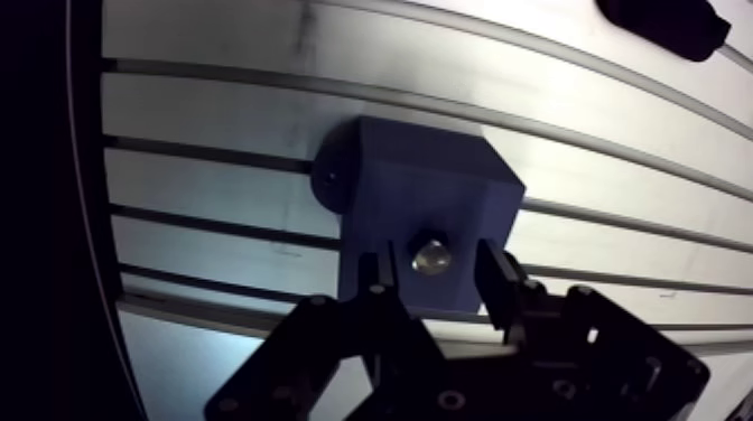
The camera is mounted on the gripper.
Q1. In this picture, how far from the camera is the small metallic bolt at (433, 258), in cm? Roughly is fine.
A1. 19 centimetres

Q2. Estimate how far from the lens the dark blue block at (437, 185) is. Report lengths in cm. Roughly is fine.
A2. 18 centimetres

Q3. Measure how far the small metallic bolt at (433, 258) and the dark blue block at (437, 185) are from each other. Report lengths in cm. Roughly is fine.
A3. 3 centimetres

